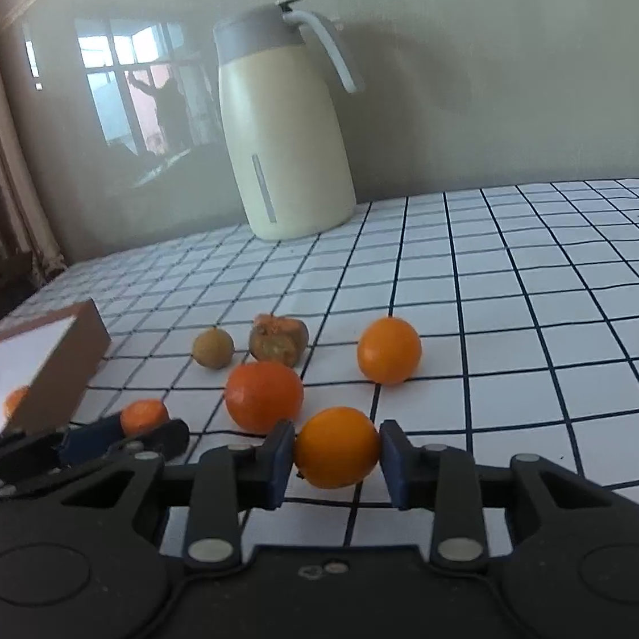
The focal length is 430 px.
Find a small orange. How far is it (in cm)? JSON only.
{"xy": [263, 393], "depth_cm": 19.9}
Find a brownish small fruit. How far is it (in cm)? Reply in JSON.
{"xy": [212, 347], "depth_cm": 26.9}
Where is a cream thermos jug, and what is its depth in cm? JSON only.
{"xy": [282, 134], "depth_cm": 41.3}
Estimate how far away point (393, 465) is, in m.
0.107
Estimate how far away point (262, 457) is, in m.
0.104
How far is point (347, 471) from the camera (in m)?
0.126
